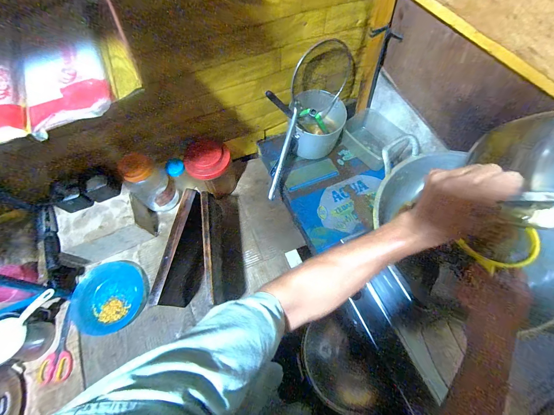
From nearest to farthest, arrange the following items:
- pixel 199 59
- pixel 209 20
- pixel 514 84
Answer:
pixel 514 84, pixel 209 20, pixel 199 59

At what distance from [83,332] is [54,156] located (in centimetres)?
50.4

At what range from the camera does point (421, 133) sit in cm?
77.1

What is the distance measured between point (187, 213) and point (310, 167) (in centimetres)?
46.1

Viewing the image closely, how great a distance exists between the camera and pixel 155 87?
2.134 feet

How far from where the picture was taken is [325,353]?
80.3 cm

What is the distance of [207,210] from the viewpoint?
0.658 metres

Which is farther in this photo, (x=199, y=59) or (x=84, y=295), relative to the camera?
(x=84, y=295)

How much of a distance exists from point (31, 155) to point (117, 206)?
228 mm

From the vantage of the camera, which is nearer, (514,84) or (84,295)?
(514,84)

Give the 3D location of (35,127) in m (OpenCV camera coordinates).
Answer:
(-0.315, -0.105, 0.331)

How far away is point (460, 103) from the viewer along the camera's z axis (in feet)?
2.047

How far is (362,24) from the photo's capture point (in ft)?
2.378

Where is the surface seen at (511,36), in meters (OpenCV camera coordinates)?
(0.429, -0.313, 0.462)

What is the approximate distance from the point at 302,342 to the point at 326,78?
874 mm

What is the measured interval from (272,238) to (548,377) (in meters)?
0.710

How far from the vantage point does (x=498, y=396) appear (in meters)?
0.532

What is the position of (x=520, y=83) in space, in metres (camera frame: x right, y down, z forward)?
(0.475, -0.242, 0.494)

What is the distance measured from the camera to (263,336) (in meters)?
0.302

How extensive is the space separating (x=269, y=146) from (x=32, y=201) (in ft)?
2.428

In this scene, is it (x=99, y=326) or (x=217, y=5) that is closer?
(x=217, y=5)

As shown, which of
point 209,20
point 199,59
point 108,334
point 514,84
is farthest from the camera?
point 108,334

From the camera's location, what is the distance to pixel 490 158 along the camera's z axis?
12.78 inches
